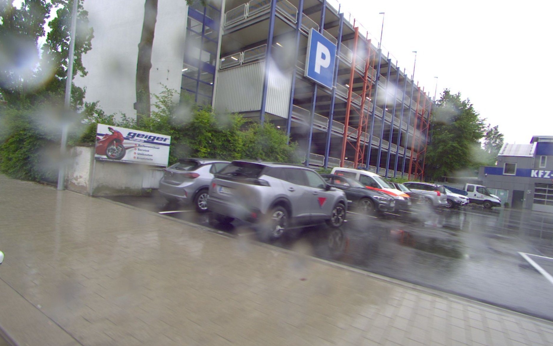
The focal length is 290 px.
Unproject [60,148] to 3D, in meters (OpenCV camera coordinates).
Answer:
(-6.75, -0.73, 9.22)

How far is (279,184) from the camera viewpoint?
19.8ft

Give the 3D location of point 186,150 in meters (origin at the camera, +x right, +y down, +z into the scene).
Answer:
(-3.50, -0.86, 11.45)

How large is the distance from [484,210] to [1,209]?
118 ft

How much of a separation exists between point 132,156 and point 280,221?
5725 mm

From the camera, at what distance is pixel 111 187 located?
29.1ft

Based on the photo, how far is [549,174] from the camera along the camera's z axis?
110 feet

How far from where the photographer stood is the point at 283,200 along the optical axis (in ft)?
19.8

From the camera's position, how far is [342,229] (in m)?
7.82

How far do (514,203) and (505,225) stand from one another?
277 centimetres

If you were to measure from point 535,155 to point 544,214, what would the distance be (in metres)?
7.93

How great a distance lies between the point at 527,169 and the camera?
3490 centimetres

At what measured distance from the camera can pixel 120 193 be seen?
9079 mm

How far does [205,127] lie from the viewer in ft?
36.8

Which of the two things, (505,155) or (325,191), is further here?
(505,155)

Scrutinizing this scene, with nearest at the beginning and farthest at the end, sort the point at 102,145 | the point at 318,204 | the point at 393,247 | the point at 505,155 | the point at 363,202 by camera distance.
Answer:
the point at 393,247
the point at 318,204
the point at 102,145
the point at 363,202
the point at 505,155

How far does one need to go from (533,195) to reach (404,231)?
37.4 metres

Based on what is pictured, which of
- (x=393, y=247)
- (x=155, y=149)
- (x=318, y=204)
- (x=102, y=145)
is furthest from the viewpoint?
(x=155, y=149)

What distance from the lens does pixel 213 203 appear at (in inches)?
238

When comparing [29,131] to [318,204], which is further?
[29,131]

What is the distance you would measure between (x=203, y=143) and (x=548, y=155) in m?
44.7

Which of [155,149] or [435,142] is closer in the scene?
[155,149]

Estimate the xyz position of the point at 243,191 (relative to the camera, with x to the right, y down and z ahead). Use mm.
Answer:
(-643, 352, 5730)
